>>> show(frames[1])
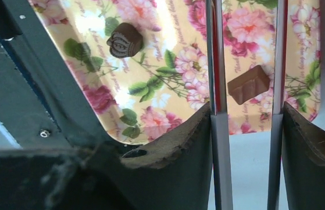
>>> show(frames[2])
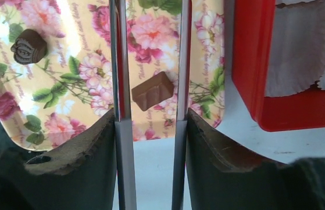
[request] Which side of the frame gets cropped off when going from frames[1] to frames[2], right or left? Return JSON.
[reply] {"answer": "left"}
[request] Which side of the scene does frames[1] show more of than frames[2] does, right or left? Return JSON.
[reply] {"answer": "left"}
